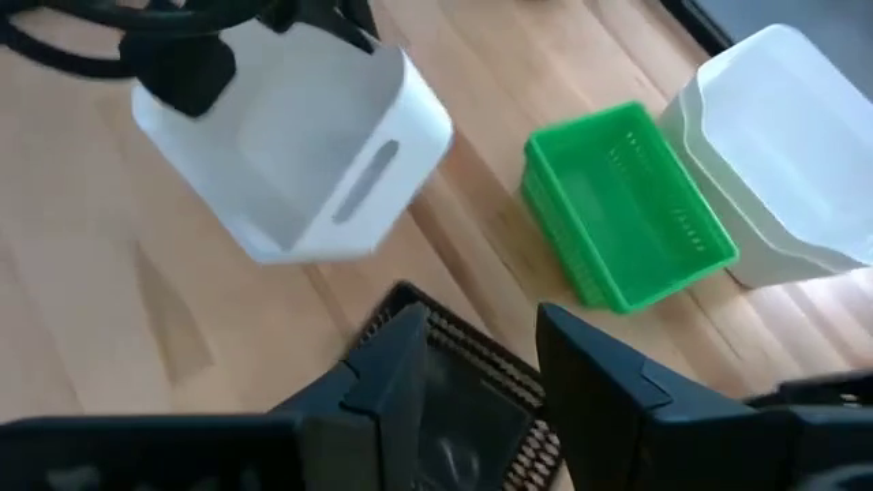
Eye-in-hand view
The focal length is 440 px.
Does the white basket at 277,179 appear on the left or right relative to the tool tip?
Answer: left
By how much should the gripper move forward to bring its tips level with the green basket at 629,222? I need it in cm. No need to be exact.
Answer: 29 centimeters
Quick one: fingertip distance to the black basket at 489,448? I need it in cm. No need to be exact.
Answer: 25 centimeters
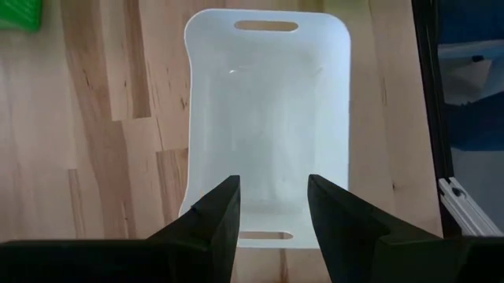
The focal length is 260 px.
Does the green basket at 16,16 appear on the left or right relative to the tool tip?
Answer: left
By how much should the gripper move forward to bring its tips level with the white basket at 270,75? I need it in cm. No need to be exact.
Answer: 21 centimeters
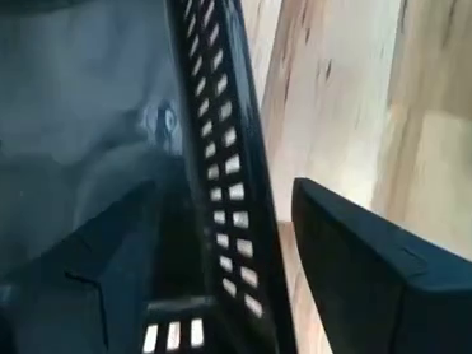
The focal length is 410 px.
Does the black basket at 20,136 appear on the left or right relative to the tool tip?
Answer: left
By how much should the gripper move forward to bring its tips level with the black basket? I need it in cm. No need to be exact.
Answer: 5 centimeters
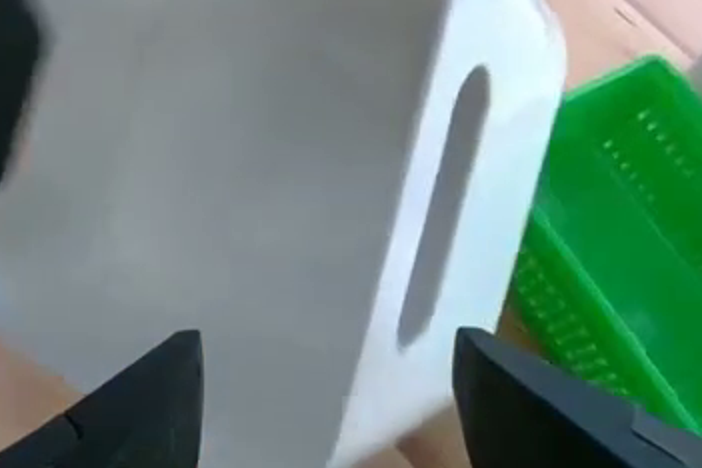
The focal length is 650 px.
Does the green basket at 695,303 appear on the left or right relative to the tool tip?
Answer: right
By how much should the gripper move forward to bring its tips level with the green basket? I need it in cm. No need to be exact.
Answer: 20 centimeters
